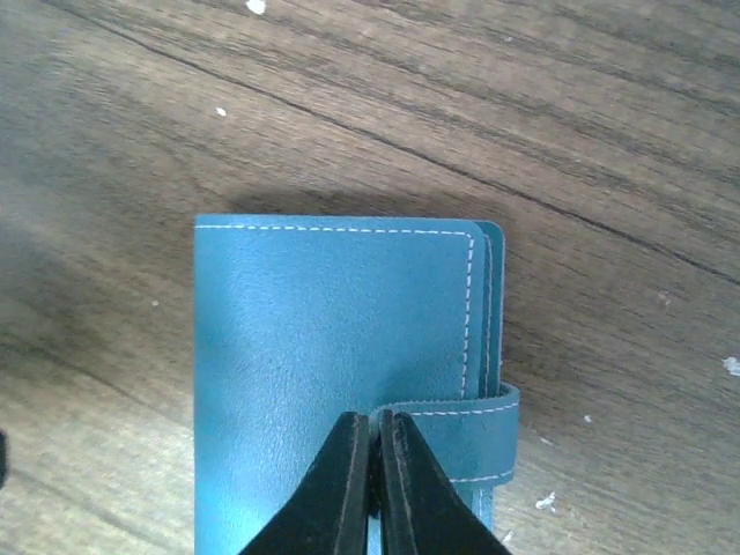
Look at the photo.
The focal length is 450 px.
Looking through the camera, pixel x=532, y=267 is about 118 mm away.
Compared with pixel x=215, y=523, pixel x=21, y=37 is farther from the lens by 22 mm.
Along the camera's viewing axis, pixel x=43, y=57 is 133 mm out.
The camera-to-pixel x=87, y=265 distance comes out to 135 mm.
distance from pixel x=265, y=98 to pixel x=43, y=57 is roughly 70 mm
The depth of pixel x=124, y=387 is 135 mm.
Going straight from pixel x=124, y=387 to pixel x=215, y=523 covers 51 mm.
